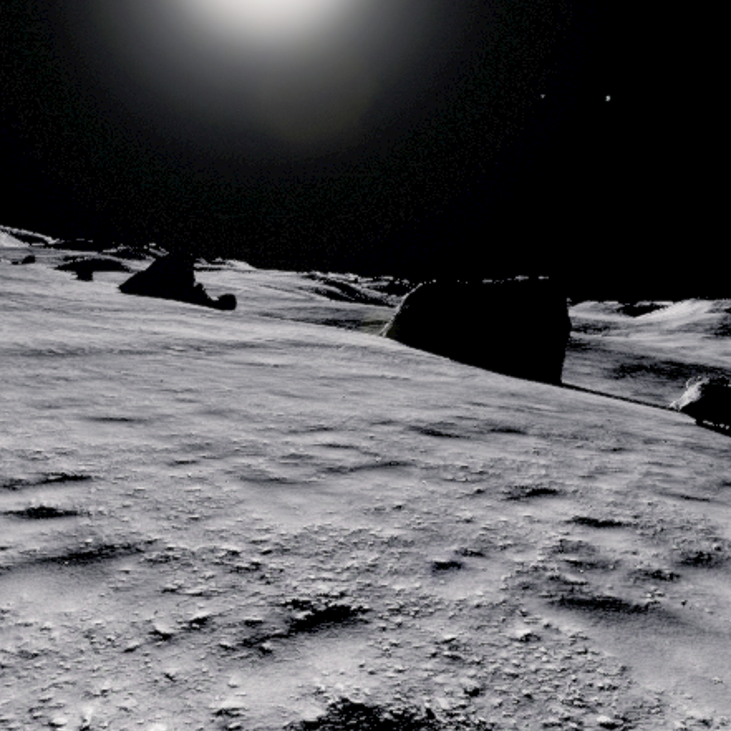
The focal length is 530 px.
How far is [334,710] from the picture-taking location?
2.79 meters

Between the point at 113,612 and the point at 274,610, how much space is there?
110 cm

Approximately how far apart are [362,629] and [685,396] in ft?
49.7

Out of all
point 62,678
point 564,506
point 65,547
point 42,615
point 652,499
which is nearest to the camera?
point 62,678

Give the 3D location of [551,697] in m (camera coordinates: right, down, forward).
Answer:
(1.14, 2.04, 2.95)

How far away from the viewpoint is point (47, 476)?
638 centimetres

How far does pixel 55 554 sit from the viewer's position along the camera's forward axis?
14.8 feet

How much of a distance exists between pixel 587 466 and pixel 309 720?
691 cm

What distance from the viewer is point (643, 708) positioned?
9.44ft

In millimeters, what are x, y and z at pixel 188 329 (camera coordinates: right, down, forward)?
(-8138, -1495, 25900)

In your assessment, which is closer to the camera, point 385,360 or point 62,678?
point 62,678

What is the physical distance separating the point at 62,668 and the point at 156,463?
4.15m

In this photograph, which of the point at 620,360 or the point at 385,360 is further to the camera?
the point at 620,360

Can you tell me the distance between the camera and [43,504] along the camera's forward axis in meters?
5.55

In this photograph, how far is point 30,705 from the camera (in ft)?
9.18

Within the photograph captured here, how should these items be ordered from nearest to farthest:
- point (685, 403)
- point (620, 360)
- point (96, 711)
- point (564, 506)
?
point (96, 711), point (564, 506), point (685, 403), point (620, 360)

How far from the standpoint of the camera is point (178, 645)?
3.33 metres

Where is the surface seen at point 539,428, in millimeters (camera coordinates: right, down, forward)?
(3849, 1422, 11288)

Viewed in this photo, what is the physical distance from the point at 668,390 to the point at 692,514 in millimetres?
62453

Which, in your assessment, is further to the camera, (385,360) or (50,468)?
(385,360)

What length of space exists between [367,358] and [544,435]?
1095cm

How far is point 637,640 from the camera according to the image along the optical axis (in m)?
3.56

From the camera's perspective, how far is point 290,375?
1526 cm
